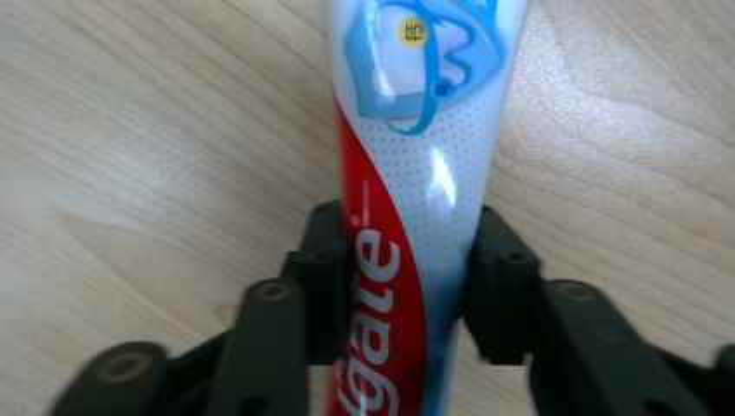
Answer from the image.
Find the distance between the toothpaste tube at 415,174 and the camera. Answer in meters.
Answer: Depth: 0.071 m.
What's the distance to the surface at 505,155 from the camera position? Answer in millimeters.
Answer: About 107 mm from the camera.
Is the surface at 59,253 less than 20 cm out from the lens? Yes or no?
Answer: yes
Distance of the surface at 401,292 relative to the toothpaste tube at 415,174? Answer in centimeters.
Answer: Looks like 2.4 cm.
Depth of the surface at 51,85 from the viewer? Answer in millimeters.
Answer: 110 mm, roughly.
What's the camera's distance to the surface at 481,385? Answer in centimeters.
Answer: Its depth is about 13.0 cm.
